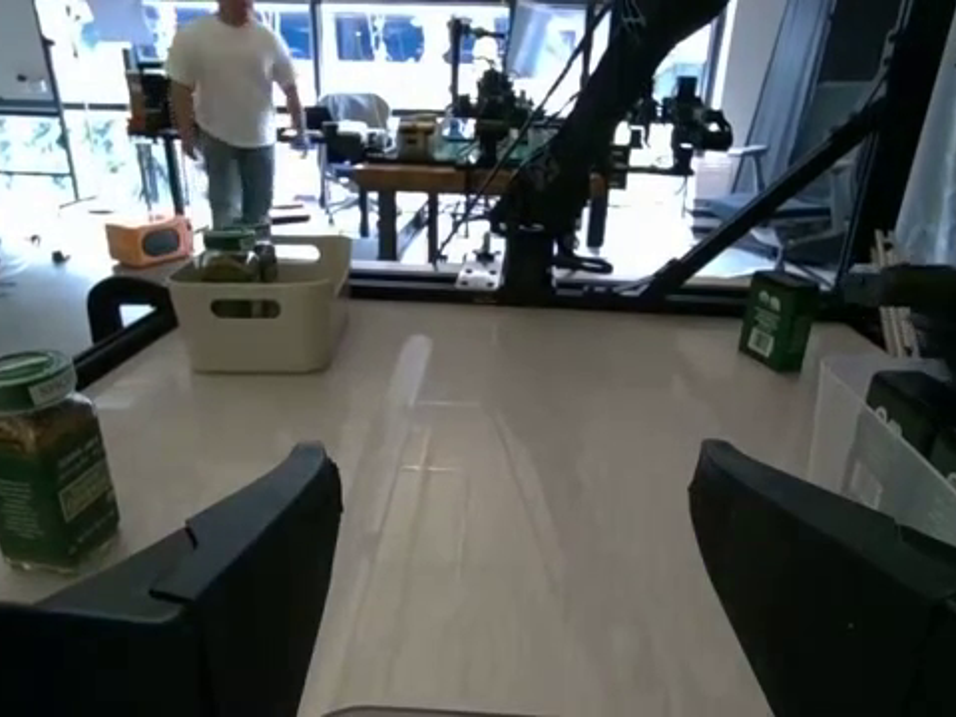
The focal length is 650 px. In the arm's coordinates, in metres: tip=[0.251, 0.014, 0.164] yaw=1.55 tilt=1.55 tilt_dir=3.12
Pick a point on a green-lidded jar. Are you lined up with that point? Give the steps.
Green-lidded jar: at (34, 437)
Spot straight below the gripper: below the picture
Offset right in the picture ≈ -0.213 m
Offset up in the picture ≈ 0.181 m
Picture right, in the arm's axes = (cos(yaw), sin(yaw)) = (cos(1.55), sin(1.55)) = (0.021, 1.000)
Picture up, in the arm's axes = (-sin(yaw), cos(yaw)) = (-1.000, 0.021)
Move = offset right × picture right + offset up × picture up = -0.213 × (0.021, 1.000) + 0.181 × (-1.000, 0.021) = (-0.185, -0.209) m
Goal = tip + move = (0.251, 0.014) + (-0.185, -0.209) = (0.066, -0.195) m
Distance to move = √((-0.185)² + (-0.209)²) = 0.279 m
Lined up (within 0.02 m)? 0.279 ≥ 0.02, so no
